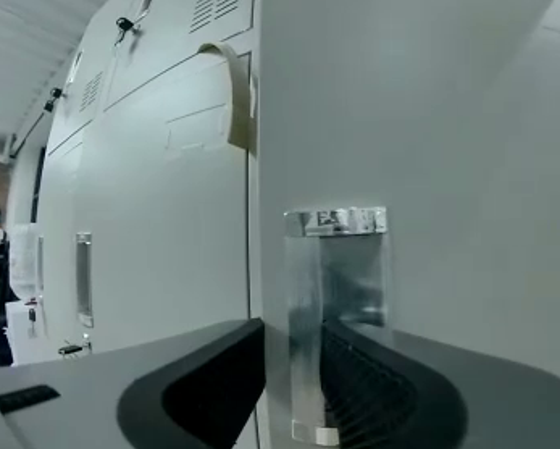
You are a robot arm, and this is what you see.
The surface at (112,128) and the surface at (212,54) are 16.5 cm apart.
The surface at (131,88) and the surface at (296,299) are 30.6 cm apart.
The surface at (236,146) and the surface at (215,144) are 2.7 cm apart.
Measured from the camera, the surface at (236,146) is 15.9 cm away.
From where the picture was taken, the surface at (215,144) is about 17.6 cm away.
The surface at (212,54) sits 18.8 cm from the camera.
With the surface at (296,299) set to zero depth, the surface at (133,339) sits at 10.0 cm.
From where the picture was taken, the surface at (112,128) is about 25.7 cm away.
